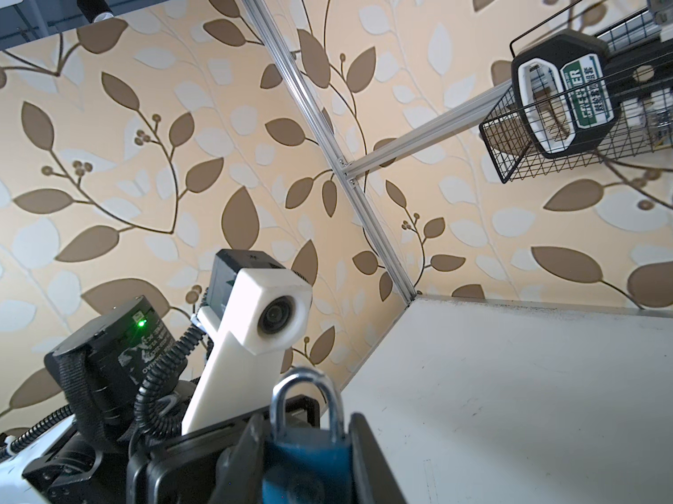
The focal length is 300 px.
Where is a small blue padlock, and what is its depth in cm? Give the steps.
Pixel: (308, 455)
Endpoints: (265, 451), (351, 451)
Apparent size = 351 - 265 = 86 px
Actual size ≈ 2.2 cm
Distance from the camera = focal length * actual size / apparent size = 300 * 2.2 / 86 = 7.7 cm
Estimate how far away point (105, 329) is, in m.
0.175
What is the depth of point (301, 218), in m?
0.821
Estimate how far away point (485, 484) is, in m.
0.439
